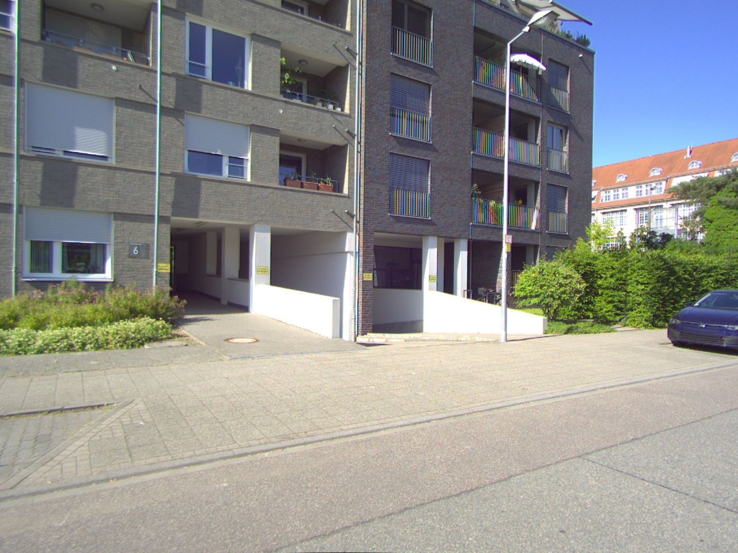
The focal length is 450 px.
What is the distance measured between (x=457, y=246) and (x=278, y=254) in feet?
27.8

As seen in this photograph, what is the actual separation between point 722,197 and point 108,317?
3652cm

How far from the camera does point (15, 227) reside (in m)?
11.1

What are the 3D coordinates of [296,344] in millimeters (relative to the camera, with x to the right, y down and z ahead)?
(-1490, 1348, 9267)

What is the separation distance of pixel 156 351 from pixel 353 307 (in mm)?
9435

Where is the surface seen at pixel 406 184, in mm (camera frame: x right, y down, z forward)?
(1429, -3462, 17937)

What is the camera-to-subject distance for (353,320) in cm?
1678

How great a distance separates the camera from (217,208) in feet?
45.6

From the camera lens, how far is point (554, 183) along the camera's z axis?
23.1 metres

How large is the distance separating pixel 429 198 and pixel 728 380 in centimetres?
1216

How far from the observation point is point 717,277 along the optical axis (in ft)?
61.2

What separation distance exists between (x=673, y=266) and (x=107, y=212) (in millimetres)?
18569

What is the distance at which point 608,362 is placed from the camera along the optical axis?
8805 millimetres

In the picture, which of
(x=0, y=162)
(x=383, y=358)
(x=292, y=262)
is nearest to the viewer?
(x=383, y=358)

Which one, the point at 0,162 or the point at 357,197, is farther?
the point at 357,197

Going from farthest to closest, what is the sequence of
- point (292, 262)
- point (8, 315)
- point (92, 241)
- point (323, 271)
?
1. point (292, 262)
2. point (323, 271)
3. point (92, 241)
4. point (8, 315)

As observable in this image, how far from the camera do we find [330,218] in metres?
16.2

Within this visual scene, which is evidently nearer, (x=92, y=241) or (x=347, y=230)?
(x=92, y=241)

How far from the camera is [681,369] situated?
28.5ft

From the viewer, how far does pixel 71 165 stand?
11.7 metres

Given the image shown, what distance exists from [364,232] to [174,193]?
6.61 m

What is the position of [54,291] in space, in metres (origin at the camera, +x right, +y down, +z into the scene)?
(-7.63, 0.36, 10.62)

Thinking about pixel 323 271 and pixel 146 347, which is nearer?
pixel 146 347
